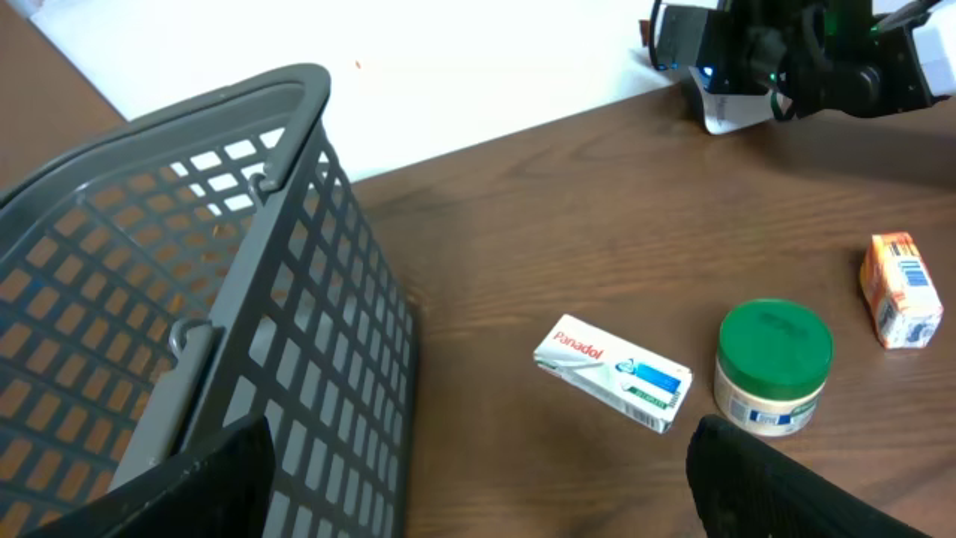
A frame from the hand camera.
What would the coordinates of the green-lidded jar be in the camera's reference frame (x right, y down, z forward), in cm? (18.7, 5.2, 30.7)
